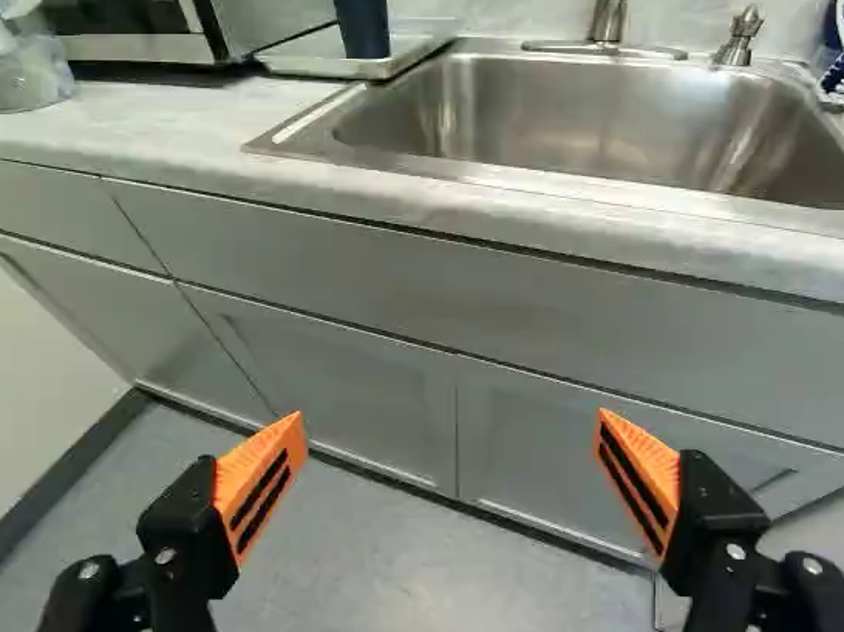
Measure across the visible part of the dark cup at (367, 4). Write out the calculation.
Actual span: about 6.6 cm
Edge pixels: (335, 7), (386, 3)
Span in the image = sqrt((386 - 335)^2 + (7 - 3)^2) = 51 px
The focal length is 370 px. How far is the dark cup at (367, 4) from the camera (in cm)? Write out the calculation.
Distance = focal length * actual span / span in the image = 370 * 6.6 / 51 = 47.9 cm
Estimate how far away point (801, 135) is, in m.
0.43
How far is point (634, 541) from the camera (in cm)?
69.8
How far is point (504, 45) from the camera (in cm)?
60.8
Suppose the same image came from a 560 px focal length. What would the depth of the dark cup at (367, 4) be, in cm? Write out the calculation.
Distance = focal length * actual span / span in the image = 560 * 6.6 / 51 = 72.5 cm
